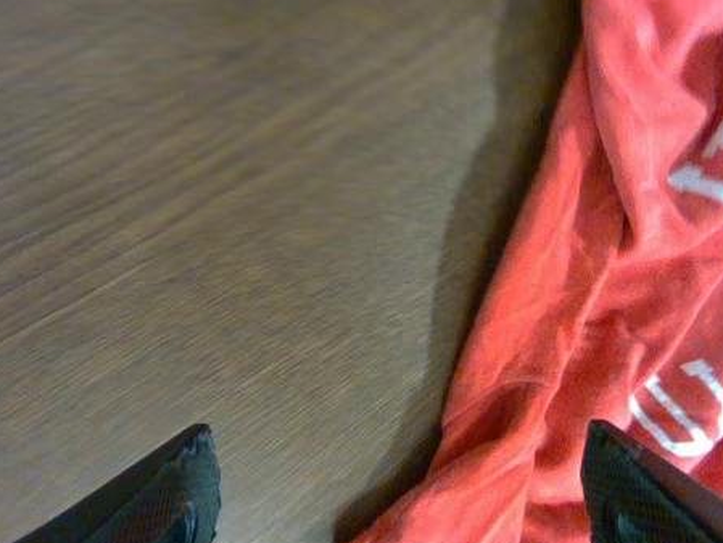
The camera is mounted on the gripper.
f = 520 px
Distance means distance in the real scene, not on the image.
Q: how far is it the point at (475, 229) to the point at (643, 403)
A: 9.8 centimetres
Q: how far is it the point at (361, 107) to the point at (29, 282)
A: 12.5 centimetres
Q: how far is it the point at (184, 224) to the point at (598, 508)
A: 15.0 centimetres
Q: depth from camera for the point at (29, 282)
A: 17.6 centimetres
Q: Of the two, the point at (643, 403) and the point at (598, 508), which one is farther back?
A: The point at (643, 403)
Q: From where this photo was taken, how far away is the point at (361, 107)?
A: 19.1 centimetres
